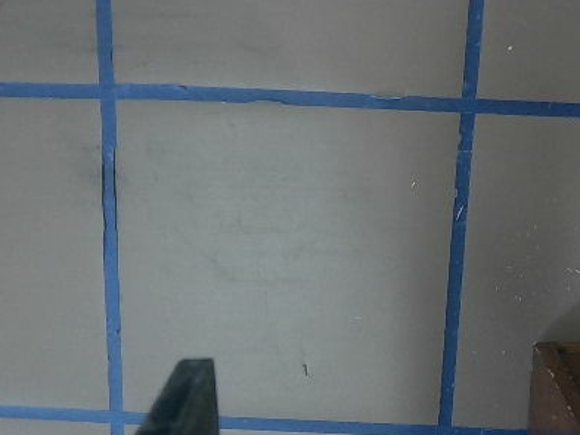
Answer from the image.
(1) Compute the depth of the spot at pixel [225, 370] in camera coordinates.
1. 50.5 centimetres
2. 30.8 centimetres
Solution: 1. 50.5 centimetres
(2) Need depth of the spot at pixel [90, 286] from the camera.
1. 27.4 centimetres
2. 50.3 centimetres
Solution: 2. 50.3 centimetres
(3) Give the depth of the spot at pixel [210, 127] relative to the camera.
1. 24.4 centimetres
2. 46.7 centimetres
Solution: 2. 46.7 centimetres
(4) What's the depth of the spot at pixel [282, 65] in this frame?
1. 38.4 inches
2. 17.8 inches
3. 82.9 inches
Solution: 2. 17.8 inches
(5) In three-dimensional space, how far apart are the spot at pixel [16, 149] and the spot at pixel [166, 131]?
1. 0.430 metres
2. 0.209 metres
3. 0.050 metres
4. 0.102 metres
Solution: 4. 0.102 metres
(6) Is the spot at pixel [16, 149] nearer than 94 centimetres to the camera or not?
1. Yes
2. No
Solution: 1. Yes
